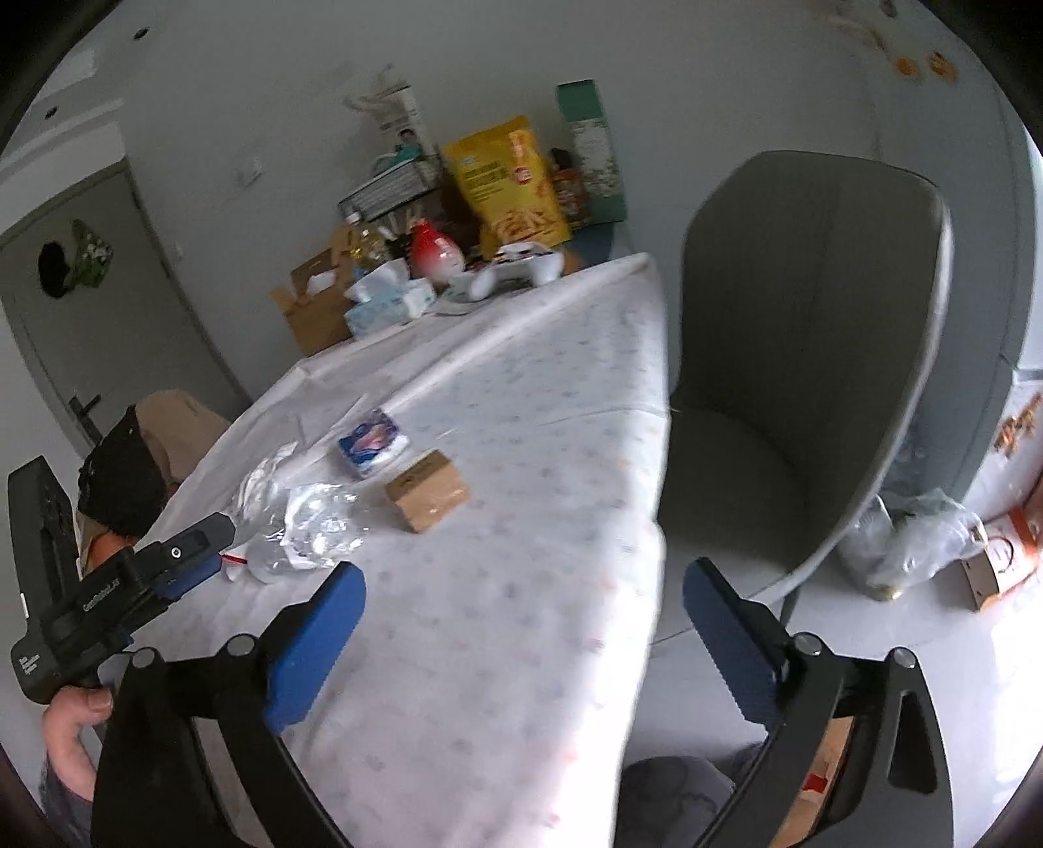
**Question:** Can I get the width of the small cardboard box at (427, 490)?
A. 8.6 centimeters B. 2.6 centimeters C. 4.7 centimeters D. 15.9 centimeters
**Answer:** C.

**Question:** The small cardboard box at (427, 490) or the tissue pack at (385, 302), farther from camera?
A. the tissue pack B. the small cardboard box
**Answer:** A.

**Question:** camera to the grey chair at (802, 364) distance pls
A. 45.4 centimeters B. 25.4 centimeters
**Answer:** A.

